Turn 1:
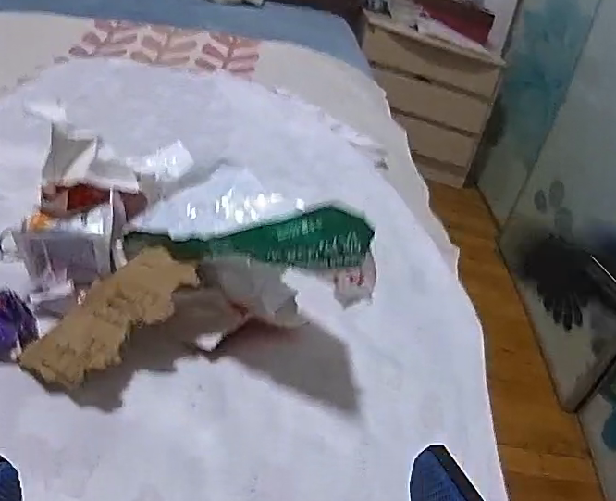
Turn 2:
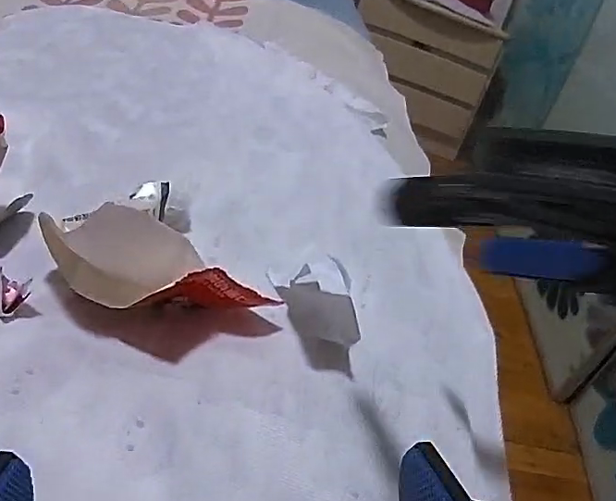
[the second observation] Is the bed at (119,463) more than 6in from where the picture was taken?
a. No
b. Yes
b
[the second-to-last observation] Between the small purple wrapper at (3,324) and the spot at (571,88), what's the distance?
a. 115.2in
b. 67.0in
b
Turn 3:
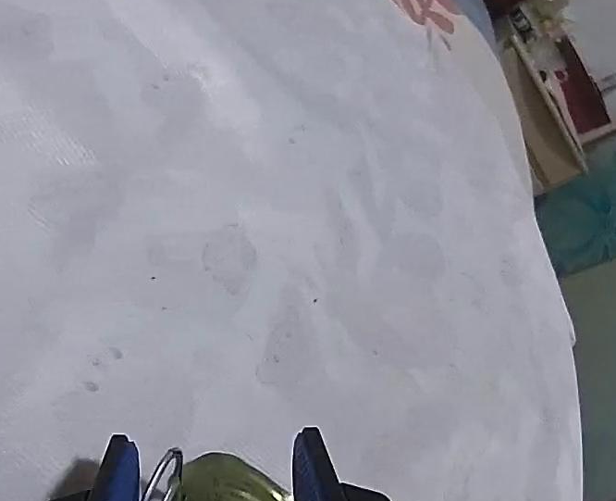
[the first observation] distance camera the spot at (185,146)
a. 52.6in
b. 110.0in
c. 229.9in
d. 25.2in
d
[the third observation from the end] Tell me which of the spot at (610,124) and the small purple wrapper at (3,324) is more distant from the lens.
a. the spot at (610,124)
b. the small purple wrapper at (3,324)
a
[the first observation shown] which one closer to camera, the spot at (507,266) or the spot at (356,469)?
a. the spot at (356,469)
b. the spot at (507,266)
a
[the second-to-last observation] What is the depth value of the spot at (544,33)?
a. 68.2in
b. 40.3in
a
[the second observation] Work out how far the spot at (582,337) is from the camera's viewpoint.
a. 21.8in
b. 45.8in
b
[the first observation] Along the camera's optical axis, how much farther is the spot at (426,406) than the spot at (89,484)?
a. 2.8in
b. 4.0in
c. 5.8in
c
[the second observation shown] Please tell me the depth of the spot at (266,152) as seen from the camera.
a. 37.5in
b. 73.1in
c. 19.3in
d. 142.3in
c
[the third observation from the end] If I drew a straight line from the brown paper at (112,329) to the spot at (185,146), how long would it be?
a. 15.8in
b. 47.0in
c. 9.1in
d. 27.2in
a
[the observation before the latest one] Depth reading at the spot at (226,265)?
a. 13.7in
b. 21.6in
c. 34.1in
a
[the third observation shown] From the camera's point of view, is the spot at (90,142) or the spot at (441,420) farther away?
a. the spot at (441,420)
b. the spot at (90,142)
a
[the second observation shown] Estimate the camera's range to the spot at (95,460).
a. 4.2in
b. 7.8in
b
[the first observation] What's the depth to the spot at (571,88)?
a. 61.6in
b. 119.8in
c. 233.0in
a
